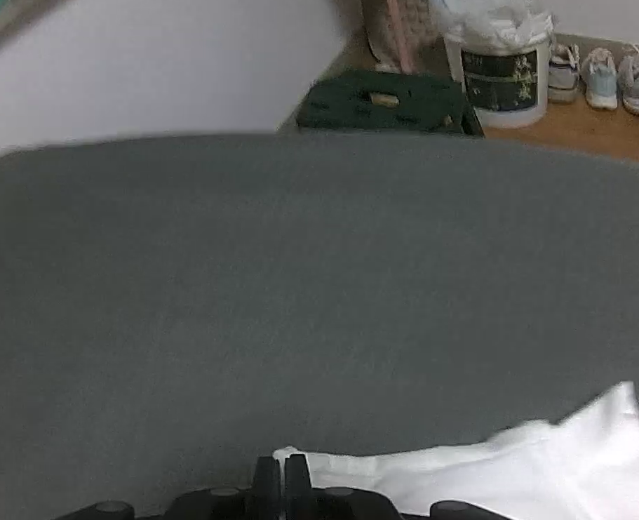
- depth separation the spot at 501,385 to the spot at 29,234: 18.4 cm
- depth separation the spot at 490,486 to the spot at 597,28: 102.1 cm
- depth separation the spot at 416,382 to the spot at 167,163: 17.5 cm
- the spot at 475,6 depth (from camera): 96.9 cm
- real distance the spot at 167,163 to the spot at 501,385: 30.5 cm
